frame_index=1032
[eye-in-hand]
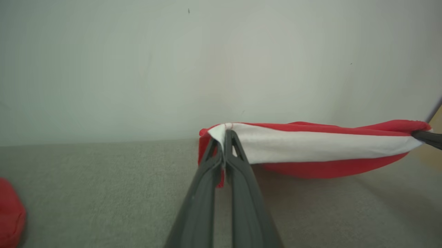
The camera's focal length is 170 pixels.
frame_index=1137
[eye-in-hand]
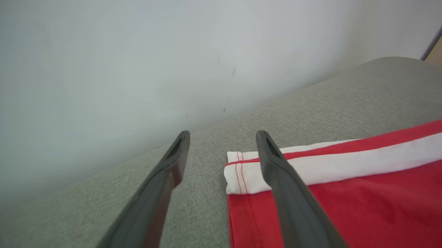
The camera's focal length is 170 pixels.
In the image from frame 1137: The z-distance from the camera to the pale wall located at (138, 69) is 10.0 inches.
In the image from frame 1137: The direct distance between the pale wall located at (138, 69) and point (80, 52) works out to 2.8 inches.
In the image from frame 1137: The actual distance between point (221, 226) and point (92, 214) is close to 4.9 inches.
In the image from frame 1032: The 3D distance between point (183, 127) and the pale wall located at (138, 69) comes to 7.1 inches.
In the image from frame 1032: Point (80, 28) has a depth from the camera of 12.1 inches.
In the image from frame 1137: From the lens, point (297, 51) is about 16.0 inches away.
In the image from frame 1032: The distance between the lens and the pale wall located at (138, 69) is 14.6 inches.
